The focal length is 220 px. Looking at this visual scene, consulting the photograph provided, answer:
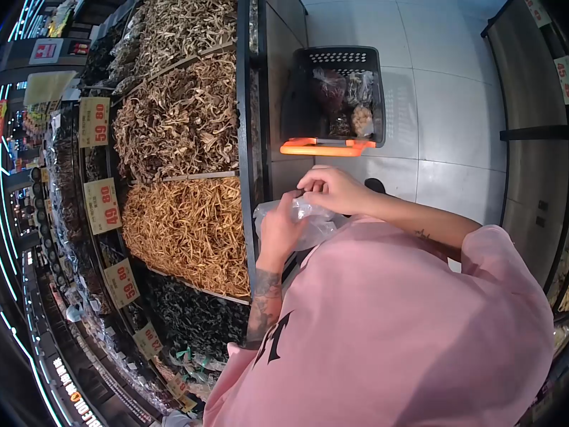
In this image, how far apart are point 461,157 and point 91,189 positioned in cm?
206.9

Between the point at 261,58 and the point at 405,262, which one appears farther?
the point at 261,58

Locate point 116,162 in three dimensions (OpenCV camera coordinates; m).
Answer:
(-0.794, -0.240, 0.779)

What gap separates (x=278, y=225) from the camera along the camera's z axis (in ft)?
1.289

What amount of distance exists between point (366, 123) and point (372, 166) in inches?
12.60

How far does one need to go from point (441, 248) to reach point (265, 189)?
0.559m

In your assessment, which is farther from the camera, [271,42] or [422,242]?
[271,42]

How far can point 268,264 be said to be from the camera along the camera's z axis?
39.4cm

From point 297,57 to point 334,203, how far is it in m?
0.817

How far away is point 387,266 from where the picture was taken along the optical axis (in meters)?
0.233

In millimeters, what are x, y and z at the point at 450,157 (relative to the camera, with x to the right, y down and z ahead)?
(1109, -369, 1105)

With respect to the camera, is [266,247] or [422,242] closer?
[422,242]

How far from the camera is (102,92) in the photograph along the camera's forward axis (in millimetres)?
629

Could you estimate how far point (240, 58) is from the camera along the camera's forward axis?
508 millimetres

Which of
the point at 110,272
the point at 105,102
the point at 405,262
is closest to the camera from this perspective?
the point at 405,262

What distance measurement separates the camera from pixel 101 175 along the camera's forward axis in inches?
34.96

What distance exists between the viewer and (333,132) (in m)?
1.185

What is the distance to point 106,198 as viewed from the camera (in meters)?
0.672

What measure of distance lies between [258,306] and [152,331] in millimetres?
971

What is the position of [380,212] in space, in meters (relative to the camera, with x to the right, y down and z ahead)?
(0.154, -0.001, 0.324)

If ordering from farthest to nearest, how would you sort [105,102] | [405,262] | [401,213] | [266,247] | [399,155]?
1. [399,155]
2. [105,102]
3. [266,247]
4. [401,213]
5. [405,262]

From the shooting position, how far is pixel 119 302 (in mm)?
734

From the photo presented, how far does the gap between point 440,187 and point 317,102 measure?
95.7cm
